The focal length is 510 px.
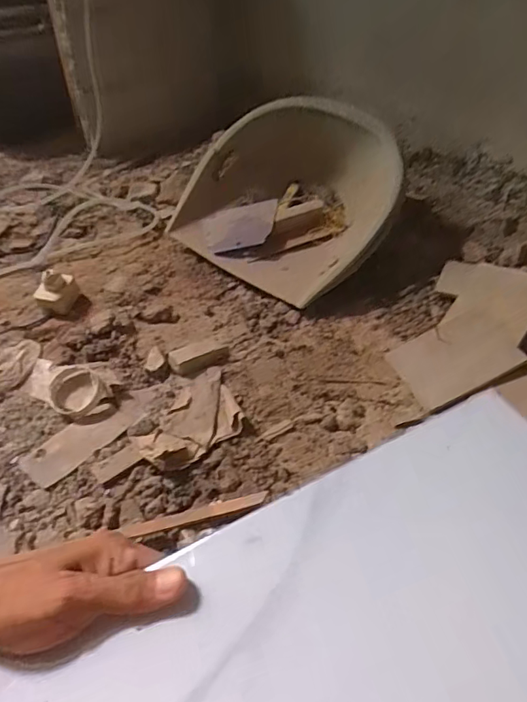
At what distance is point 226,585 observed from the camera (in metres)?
0.305

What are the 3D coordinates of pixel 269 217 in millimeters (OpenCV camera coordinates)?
(12, -294, 1119)

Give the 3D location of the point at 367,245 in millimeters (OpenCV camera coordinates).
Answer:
(202, -204, 978)

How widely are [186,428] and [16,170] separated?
124.4 centimetres

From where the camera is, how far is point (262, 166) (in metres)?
1.175

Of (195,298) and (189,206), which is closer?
(195,298)

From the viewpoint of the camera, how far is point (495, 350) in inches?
32.93

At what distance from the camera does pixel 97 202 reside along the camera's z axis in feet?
4.190

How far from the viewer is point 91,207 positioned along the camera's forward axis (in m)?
1.246

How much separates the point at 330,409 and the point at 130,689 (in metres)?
0.557

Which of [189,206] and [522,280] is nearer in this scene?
[522,280]

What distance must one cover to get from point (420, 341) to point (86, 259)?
28.61 inches

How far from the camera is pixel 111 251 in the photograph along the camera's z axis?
1132 millimetres

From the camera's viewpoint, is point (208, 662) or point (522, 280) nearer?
point (208, 662)

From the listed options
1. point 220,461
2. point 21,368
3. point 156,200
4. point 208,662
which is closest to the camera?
point 208,662

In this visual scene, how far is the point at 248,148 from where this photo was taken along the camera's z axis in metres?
1.150

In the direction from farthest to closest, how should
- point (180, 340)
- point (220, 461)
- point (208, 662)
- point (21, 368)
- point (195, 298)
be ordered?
point (195, 298)
point (180, 340)
point (21, 368)
point (220, 461)
point (208, 662)

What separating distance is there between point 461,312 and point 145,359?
553mm

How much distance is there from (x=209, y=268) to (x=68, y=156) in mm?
963

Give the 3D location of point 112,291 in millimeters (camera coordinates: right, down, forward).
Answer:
(-296, -117, 989)

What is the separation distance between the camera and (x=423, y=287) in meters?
0.989

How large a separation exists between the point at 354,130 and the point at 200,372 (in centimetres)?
72.4

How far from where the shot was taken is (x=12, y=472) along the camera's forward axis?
0.672 m
